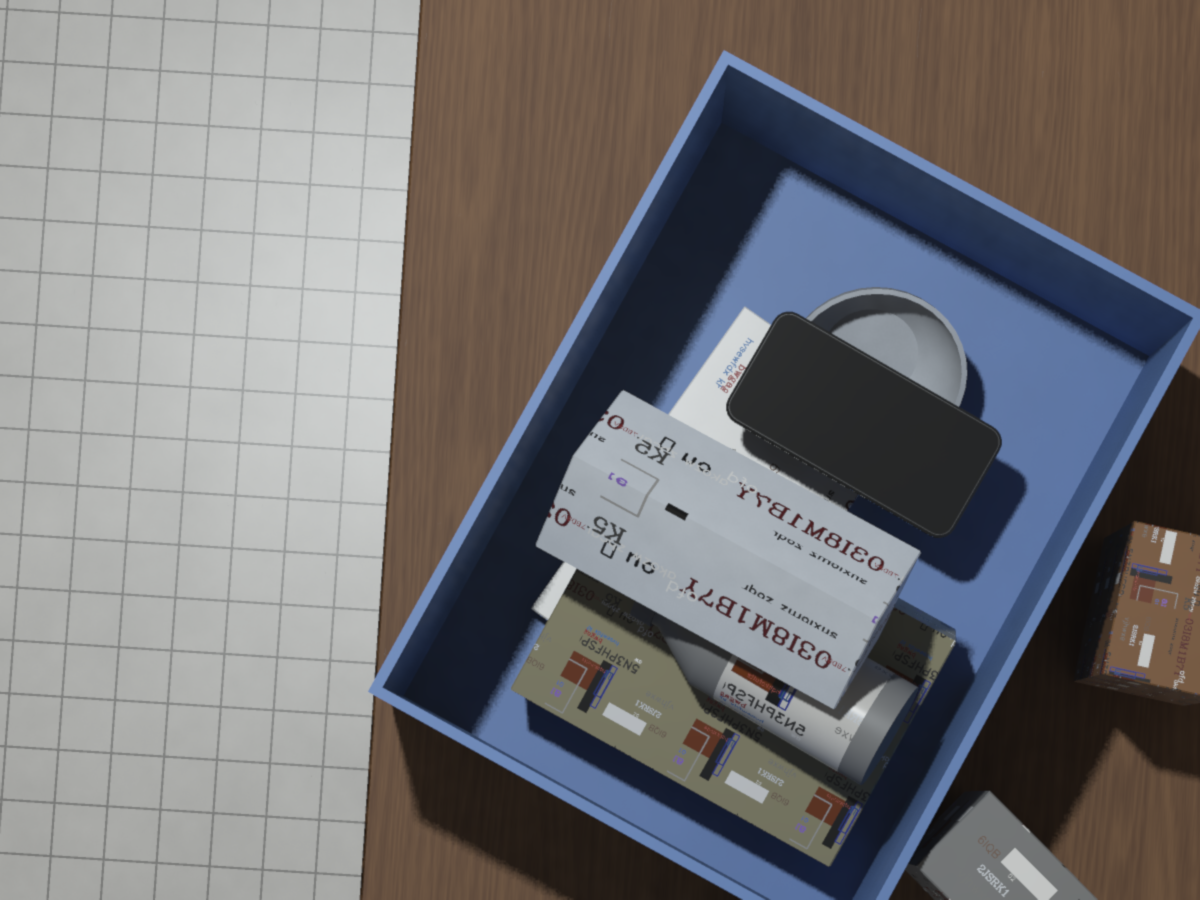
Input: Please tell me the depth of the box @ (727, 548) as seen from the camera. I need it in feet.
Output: About 8.1ft
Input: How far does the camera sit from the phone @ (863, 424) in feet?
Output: About 8.5ft
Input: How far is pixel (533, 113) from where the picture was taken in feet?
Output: About 8.9ft
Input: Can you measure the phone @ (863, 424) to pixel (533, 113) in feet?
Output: About 0.9ft
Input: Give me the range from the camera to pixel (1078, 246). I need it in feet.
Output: About 8.1ft
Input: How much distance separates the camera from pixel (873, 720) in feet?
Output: About 8.3ft
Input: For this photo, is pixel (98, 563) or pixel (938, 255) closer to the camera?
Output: Pixel (938, 255)
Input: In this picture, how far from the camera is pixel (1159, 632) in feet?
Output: About 8.3ft
